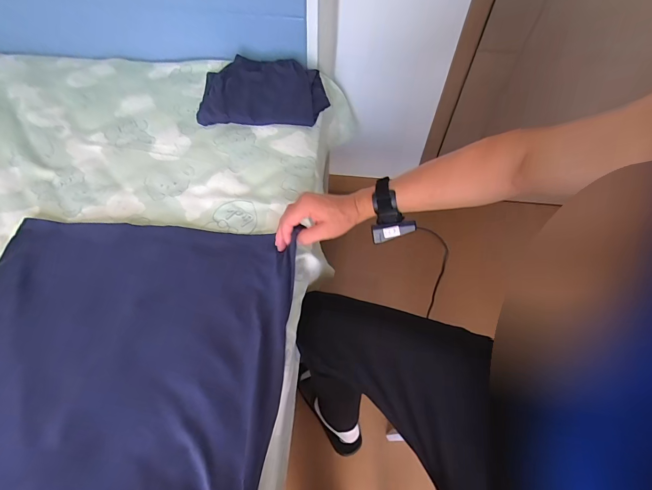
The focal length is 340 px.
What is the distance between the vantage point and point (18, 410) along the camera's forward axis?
1.457 feet

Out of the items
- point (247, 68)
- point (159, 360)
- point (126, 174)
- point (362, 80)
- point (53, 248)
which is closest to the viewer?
point (159, 360)

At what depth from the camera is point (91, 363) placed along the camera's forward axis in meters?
0.476

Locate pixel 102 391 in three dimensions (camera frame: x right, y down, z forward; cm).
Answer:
(-30.3, 19.8, 45.6)

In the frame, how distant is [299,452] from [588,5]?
64.43 inches

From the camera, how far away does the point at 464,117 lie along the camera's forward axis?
4.454 ft

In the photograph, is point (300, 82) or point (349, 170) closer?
point (300, 82)

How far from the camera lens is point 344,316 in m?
0.577

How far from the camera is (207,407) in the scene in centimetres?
44.7

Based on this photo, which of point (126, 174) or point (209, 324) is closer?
point (209, 324)

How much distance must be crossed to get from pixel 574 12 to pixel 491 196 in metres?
1.081

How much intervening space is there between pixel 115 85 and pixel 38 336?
72.3 centimetres

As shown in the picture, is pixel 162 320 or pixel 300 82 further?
pixel 300 82

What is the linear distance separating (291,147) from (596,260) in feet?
2.109

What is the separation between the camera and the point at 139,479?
0.401m

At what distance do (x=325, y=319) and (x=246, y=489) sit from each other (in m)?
0.267

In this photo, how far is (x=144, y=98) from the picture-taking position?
0.881 metres

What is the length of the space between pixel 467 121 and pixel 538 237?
93.4 cm

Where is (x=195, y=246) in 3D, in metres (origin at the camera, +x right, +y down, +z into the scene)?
(-0.233, 0.002, 0.601)

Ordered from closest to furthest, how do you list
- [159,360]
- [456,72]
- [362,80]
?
[159,360], [456,72], [362,80]

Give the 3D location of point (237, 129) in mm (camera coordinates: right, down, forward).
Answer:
(-216, -280, 818)

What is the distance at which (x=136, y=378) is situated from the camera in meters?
0.469

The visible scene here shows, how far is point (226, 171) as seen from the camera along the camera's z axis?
2.406 feet
